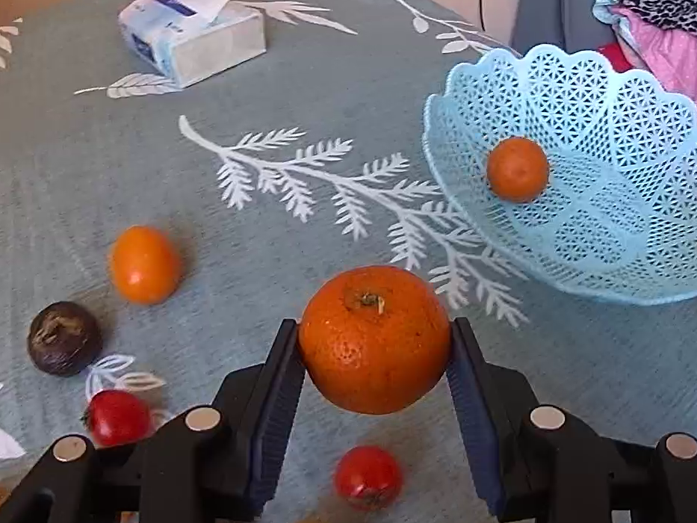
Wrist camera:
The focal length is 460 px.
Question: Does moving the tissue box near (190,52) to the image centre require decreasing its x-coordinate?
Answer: no

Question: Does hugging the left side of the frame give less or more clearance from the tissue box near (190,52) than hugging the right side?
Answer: less

